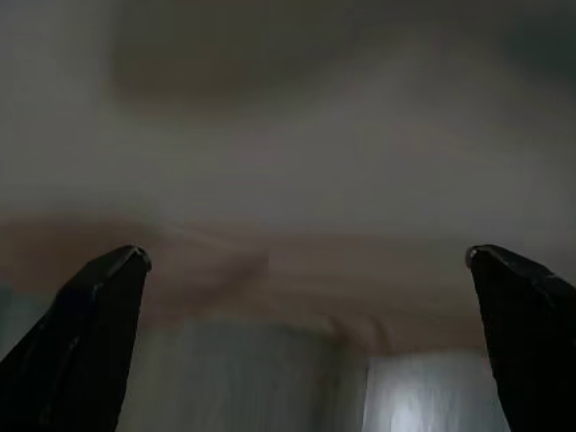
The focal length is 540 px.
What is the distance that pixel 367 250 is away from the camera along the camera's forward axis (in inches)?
10.75

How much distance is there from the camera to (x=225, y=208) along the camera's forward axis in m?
0.28

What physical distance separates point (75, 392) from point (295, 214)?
0.20 m

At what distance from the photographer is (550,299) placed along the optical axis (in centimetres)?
8.6

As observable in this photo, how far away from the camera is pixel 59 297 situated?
0.08m

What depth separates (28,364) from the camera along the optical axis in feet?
0.23

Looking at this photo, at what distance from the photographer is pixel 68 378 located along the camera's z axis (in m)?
0.07

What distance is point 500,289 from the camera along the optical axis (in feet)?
0.33

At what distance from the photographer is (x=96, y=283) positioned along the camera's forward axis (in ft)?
0.28

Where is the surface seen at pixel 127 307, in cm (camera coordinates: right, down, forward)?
(-2.9, 1.7, 9.8)

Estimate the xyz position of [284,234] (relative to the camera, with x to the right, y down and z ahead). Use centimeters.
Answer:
(-0.2, 0.9, 27.7)

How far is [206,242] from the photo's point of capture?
290 mm

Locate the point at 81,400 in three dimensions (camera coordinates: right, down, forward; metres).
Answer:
(-0.029, 0.026, 0.076)
